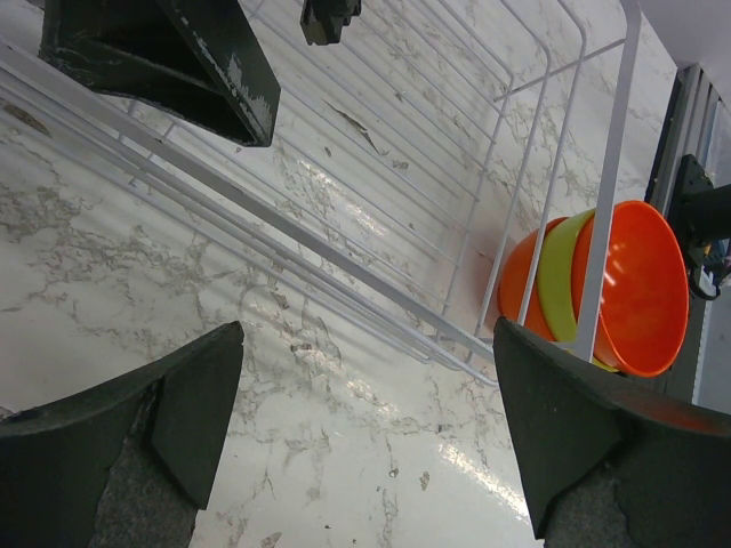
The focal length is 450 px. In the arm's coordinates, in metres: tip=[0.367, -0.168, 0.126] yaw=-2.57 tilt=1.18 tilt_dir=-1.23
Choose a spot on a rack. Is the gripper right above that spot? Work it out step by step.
Rack: at (390, 134)
Going straight down, the gripper lands at: (266, 353)
Gap right in the image ~ 0.084 m
Gap up in the image ~ 0.160 m
Image right, in the arm's axes = (cos(yaw), sin(yaw)) = (cos(-2.57), sin(-2.57)) = (-0.841, -0.541)
Image up, in the arm's axes = (-sin(yaw), cos(yaw)) = (0.541, -0.841)
Move = gap right * image right + gap up * image up = 0.084 * (-0.841, -0.541) + 0.160 * (0.541, -0.841) = (0.016, -0.180) m
Target = tip + move = (0.367, -0.168) + (0.016, -0.180) = (0.383, -0.348) m
Length of the move = sqrt(0.016**2 + (-0.180)**2) = 0.181 m
Lined up (within 0.02 m)? 0.181 >= 0.02, so no
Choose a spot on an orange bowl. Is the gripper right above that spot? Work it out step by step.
Orange bowl: at (643, 311)
Going straight down, the gripper lands at: (266, 353)
Gap right in the image ~ 0.251 m
Gap up in the image ~ 0.031 m
Image right, in the arm's axes = (cos(yaw), sin(yaw)) = (cos(-2.57), sin(-2.57)) = (-0.841, -0.541)
Image up, in the arm's axes = (-sin(yaw), cos(yaw)) = (0.541, -0.841)
Move = gap right * image right + gap up * image up = 0.251 * (-0.841, -0.541) + 0.031 * (0.541, -0.841) = (-0.194, -0.162) m
Target = tip + move = (0.367, -0.168) + (-0.194, -0.162) = (0.173, -0.330) m
Length of the move = sqrt((-0.194)**2 + (-0.162)**2) = 0.253 m
Lined up (within 0.02 m)? 0.253 >= 0.02, so no
